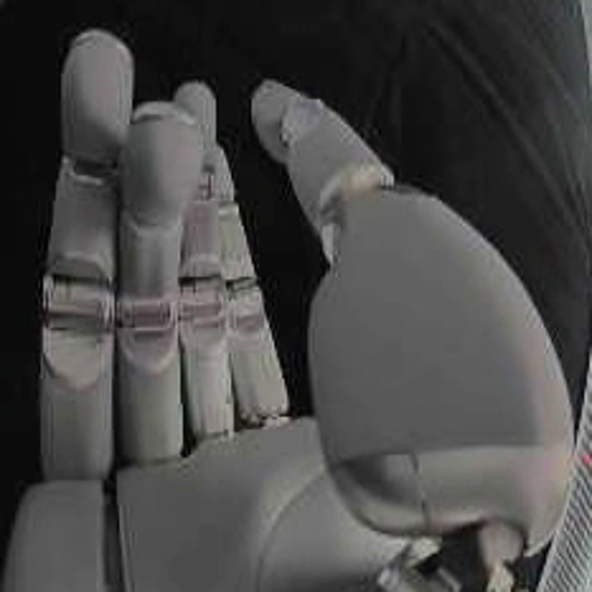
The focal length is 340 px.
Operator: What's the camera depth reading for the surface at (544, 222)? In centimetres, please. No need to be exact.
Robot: It's roughly 103 centimeters from the lens.
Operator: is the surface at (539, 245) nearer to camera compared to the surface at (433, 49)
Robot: no
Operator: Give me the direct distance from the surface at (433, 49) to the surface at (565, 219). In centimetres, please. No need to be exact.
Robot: Close to 84 centimeters.
